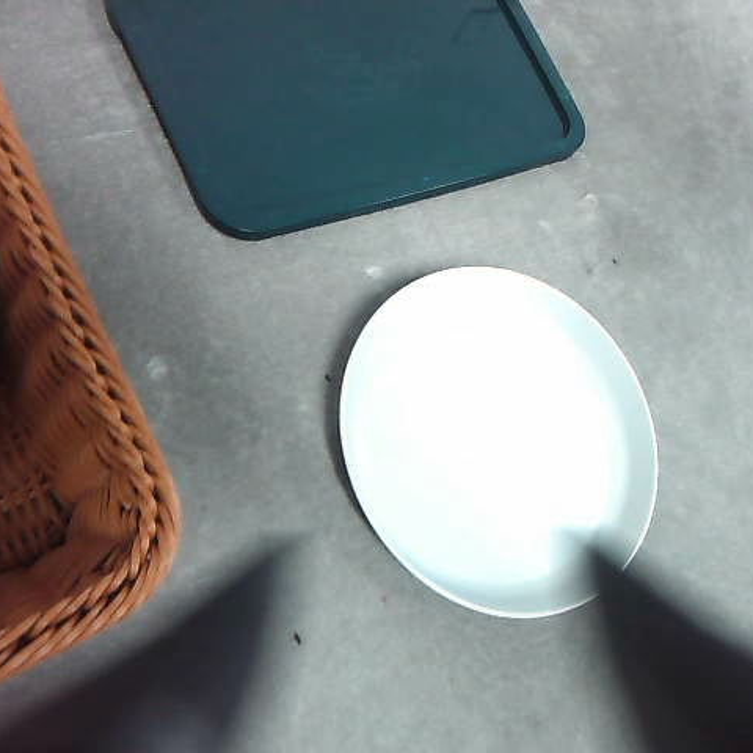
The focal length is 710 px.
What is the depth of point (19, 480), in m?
0.284
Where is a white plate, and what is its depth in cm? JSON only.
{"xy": [494, 441], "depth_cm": 38.4}
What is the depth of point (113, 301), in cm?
33.2
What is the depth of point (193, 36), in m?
0.395
